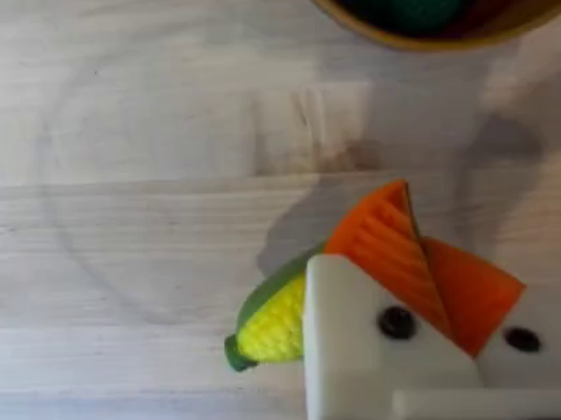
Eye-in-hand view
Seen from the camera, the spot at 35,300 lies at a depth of 32 cm.
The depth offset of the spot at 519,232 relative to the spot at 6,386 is -5 cm.
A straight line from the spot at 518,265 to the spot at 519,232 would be 2 cm long.
